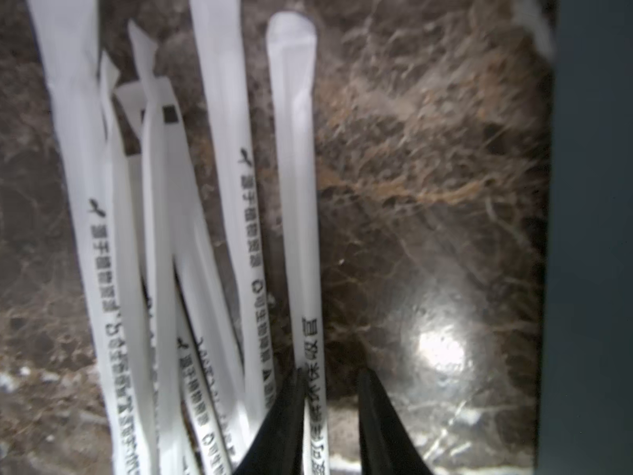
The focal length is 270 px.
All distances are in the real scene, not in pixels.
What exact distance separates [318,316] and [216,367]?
4.2cm

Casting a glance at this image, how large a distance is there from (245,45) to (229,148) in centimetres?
2.8

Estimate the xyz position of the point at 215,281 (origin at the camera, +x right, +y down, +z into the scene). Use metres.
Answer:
(-0.035, 0.014, 0.093)

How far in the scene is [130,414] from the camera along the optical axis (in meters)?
0.094

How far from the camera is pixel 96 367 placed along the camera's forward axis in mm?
106

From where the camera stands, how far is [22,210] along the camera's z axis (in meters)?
0.095

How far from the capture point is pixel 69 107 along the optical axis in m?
0.073

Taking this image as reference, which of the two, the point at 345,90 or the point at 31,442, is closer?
the point at 345,90

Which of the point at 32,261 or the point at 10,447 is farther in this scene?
the point at 10,447

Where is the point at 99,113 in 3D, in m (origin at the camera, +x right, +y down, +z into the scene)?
(-0.060, -0.032, 0.075)

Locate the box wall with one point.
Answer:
(619,206)

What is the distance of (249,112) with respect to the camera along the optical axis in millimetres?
81

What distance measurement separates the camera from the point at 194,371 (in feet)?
0.326

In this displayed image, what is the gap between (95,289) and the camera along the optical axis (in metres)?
0.084

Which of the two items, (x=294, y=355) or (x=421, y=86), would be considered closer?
(x=421, y=86)

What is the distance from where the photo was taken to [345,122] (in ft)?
0.259

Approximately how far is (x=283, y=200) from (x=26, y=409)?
0.135m

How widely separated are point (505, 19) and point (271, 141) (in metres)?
0.072
